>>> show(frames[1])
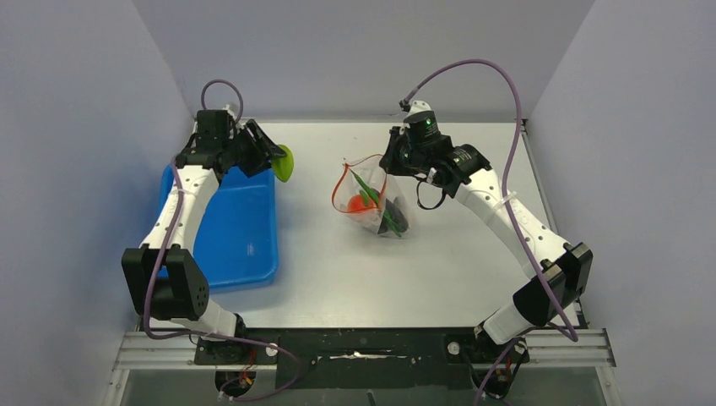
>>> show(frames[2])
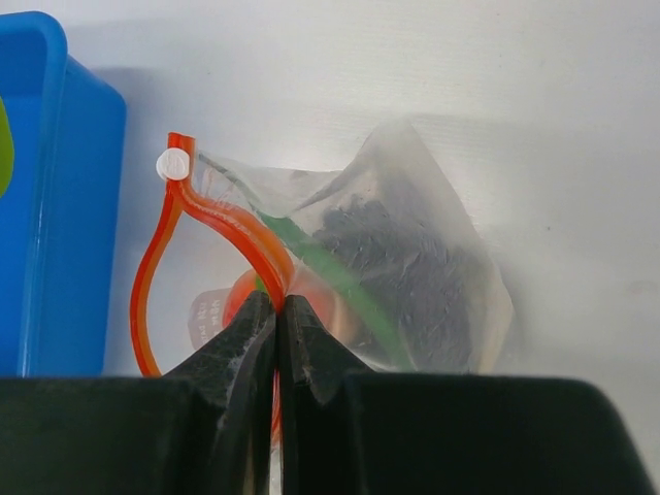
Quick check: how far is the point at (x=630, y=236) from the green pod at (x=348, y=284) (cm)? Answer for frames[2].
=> 21.4 centimeters
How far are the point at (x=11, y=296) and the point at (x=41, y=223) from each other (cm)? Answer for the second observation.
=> 23.3 centimeters
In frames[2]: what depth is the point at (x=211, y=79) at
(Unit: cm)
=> 44.9 centimeters
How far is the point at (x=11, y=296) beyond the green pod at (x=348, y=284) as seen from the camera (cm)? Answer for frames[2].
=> 12.4 centimeters
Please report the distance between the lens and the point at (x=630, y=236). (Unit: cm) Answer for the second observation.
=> 35.2 centimeters
